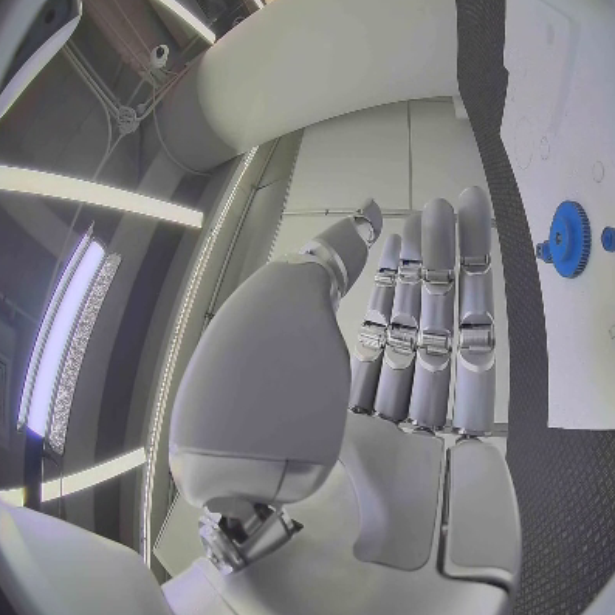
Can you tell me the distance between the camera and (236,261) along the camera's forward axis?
170.2 cm

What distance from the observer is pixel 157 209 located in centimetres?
104.8

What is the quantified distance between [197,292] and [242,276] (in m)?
0.360

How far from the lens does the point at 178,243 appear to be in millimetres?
1489

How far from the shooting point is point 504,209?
259 millimetres

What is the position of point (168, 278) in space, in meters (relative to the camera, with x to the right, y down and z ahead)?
(-1.051, -0.161, 1.397)

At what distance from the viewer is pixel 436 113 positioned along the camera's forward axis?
98.0cm

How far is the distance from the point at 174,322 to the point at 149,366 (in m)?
0.309

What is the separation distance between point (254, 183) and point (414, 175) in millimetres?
1550

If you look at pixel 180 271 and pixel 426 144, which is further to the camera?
pixel 180 271

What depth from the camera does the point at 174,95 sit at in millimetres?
1093

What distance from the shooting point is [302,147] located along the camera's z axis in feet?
4.645

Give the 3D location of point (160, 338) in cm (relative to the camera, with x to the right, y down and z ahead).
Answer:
(-97.5, 17.2, 121.4)

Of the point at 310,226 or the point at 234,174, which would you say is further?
the point at 234,174

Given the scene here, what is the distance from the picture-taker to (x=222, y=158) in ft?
5.072

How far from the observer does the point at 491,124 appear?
0.241 meters

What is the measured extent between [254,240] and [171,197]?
787 millimetres

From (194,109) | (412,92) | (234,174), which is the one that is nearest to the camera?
(412,92)

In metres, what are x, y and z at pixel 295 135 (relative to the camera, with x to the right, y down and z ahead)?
(-0.160, -1.393, 1.859)

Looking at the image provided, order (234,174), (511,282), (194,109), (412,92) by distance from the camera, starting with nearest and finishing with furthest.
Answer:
(511,282)
(412,92)
(194,109)
(234,174)

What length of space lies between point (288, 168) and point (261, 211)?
1.356ft

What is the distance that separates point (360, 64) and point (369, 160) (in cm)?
47.8

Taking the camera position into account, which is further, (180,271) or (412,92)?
(180,271)
